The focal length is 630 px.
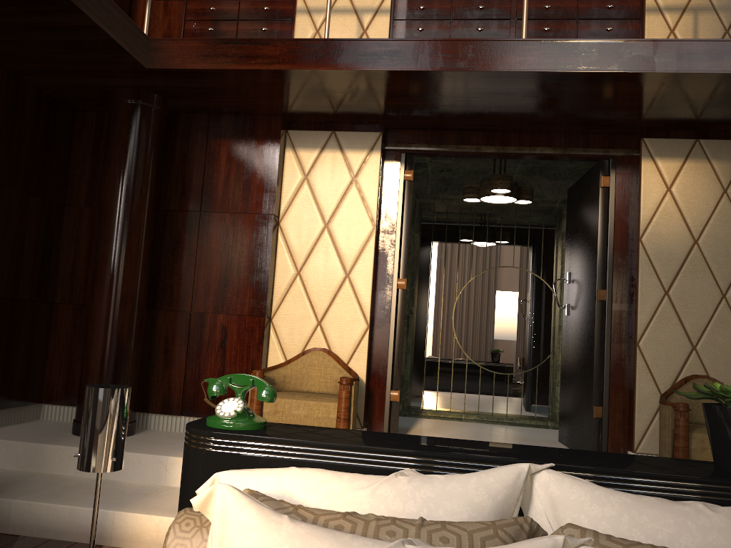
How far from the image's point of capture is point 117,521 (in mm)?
2551

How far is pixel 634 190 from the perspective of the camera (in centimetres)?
372

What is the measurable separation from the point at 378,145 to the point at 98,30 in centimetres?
164

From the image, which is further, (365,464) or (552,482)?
(365,464)

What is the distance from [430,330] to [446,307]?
249 mm

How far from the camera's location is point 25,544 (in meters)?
2.50

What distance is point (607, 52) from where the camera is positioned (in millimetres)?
2952

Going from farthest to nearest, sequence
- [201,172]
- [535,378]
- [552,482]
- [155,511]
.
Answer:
1. [535,378]
2. [201,172]
3. [155,511]
4. [552,482]

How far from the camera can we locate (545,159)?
388 cm

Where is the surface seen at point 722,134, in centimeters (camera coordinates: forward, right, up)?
(359, 202, 79)

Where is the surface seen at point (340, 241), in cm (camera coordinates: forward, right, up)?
(378, -15, 19)

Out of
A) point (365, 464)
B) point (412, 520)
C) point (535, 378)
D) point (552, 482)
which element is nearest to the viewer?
point (412, 520)

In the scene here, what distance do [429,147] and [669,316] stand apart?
1681mm

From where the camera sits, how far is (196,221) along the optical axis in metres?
3.82

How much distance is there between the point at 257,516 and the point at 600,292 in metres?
3.24

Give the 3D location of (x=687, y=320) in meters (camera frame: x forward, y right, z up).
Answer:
(3.48, 1.77, -0.25)

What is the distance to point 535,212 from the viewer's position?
5547mm

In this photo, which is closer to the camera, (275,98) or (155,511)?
(155,511)

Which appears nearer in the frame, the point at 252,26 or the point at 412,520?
the point at 412,520

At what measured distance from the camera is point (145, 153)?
356 centimetres

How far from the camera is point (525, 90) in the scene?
321cm

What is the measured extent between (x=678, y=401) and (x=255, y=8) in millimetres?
3416

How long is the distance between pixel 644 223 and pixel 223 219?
2.44 m
